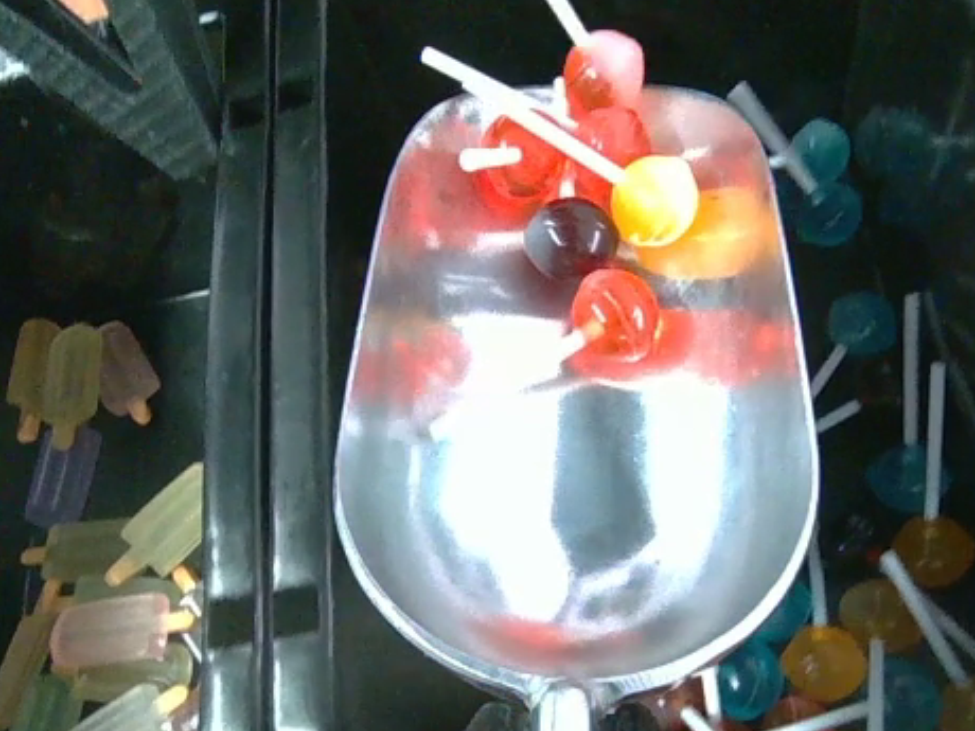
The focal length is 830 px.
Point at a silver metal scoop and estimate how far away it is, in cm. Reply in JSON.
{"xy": [579, 547], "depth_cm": 11.5}
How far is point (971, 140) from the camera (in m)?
0.129
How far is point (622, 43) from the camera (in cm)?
13.4
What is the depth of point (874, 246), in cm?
18.7
